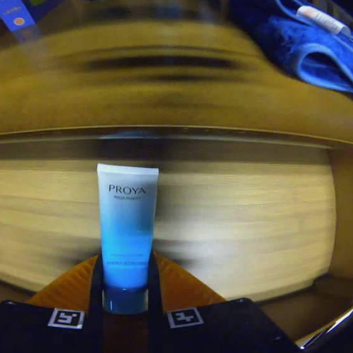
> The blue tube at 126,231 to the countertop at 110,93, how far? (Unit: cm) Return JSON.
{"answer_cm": 8.3}
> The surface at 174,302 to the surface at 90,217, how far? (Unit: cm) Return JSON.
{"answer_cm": 13.7}
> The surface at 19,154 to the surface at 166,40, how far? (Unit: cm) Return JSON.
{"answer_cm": 21.4}
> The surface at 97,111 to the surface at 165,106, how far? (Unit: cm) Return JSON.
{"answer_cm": 3.4}
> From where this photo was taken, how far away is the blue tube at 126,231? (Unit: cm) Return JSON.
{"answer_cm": 10.1}
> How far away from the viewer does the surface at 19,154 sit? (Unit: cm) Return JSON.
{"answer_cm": 19.2}
